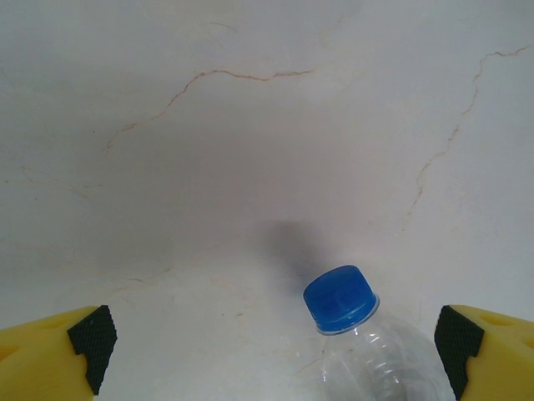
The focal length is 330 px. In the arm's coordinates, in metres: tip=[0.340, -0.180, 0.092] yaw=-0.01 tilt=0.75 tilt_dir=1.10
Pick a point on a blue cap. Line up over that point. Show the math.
Blue cap: at (340, 298)
Spot straight below the gripper: (215, 300)
Gap right in the picture ≈ 0.045 m
Gap up in the picture ≈ 0.002 m
Picture right, in the arm's axes = (cos(yaw), sin(yaw)) = (cos(-0.01), sin(-0.01)) = (1.000, -0.010)
Picture up, in the arm's axes = (-sin(yaw), cos(yaw)) = (0.010, 1.000)
Move = gap right × picture right + gap up × picture up = 0.045 × (1.000, -0.010) + 0.002 × (0.010, 1.000) = (0.045, 0.002) m
New position = tip + move = (0.340, -0.180) + (0.045, 0.002) = (0.385, -0.178) m
Distance to move = √(0.045² + 0.002²) = 0.045 m
Lined up to begin with (within 0.02 m)? 0.045 ≥ 0.02, so no
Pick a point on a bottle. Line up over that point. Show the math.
Bottle: at (377, 357)
Spot straight below the gripper: (215, 300)
Gap right in the picture ≈ 0.094 m
Gap up in the picture ≈ -0.035 m
Picture right, in the arm's axes = (cos(yaw), sin(yaw)) = (cos(-0.01), sin(-0.01)) = (1.000, -0.010)
Picture up, in the arm's axes = (-sin(yaw), cos(yaw)) = (0.010, 1.000)
Move = gap right × picture right + gap up × picture up = 0.094 × (1.000, -0.010) + (-0.035) × (0.010, 1.000) = (0.094, -0.036) m
New position = tip + move = (0.340, -0.180) + (0.094, -0.036) = (0.434, -0.216) m
Distance to move = √(0.094² + (-0.036)²) = 0.101 m
Lined up to begin with (within 0.02 m)? 0.101 ≥ 0.02, so no
